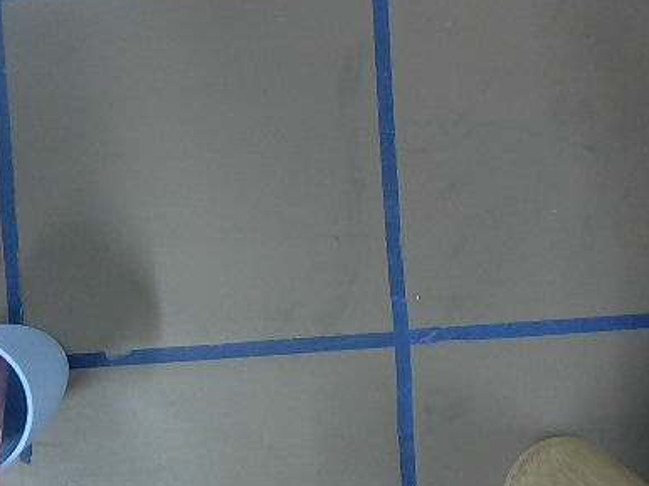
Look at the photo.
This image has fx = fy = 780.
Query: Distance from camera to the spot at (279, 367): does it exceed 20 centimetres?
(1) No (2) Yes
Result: (2) Yes
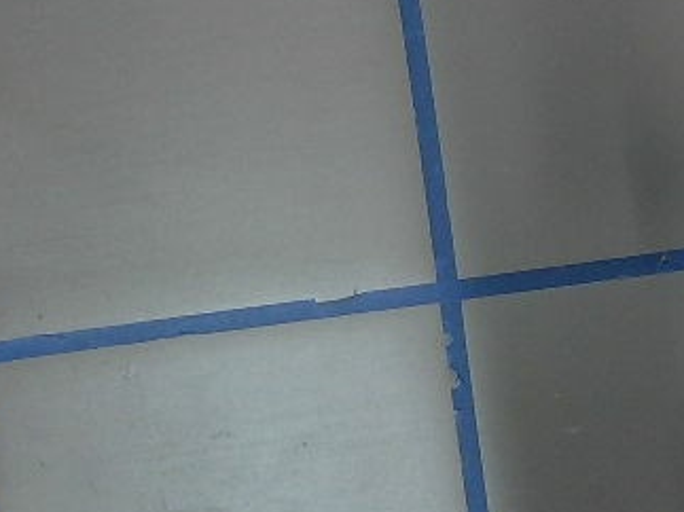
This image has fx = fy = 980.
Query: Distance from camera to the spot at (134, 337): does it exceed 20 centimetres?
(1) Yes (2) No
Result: (1) Yes
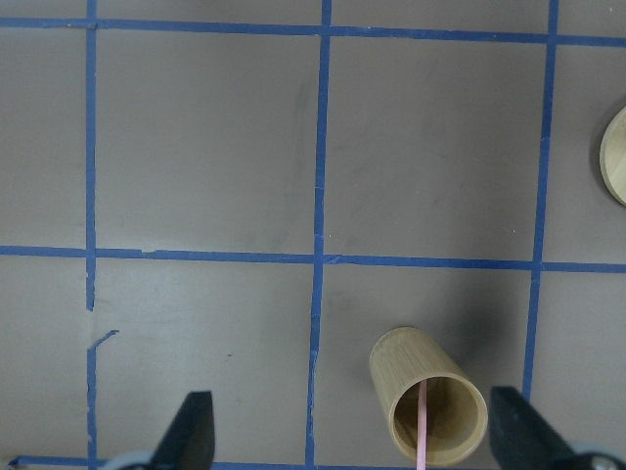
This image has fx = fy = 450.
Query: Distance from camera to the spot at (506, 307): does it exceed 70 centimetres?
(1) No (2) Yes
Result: (1) No
